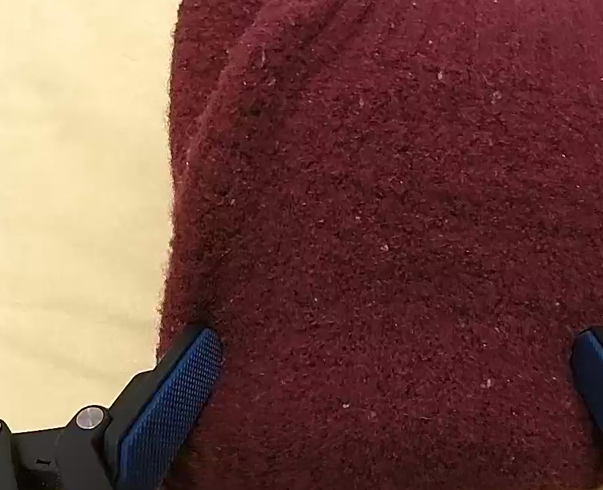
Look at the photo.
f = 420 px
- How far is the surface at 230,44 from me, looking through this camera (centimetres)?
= 14.0
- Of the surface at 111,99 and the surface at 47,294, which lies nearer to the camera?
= surface at 47,294
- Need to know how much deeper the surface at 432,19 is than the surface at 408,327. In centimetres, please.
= 2.8
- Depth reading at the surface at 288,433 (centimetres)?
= 9.5
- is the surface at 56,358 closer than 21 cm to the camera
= Yes
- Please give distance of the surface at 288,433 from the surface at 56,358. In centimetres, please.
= 8.6
